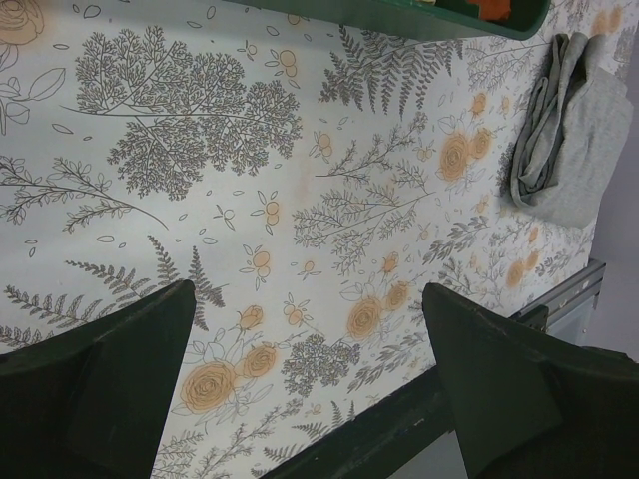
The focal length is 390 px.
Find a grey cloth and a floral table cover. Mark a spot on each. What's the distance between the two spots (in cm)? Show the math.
Grey cloth: pixel (571, 140), depth: about 41.7 cm
Floral table cover: pixel (305, 167), depth: about 27.5 cm
Gap across the image: about 29.1 cm
Depth gap = 41.7 - 27.5 = 14.2 cm
Total distance = sqrt(gap across the image^2 + depth gap^2) = sqrt(29.1^2 + 14.2^2) = 32.4 cm
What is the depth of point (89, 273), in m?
0.214
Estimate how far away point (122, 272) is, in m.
0.224
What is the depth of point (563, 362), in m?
0.072
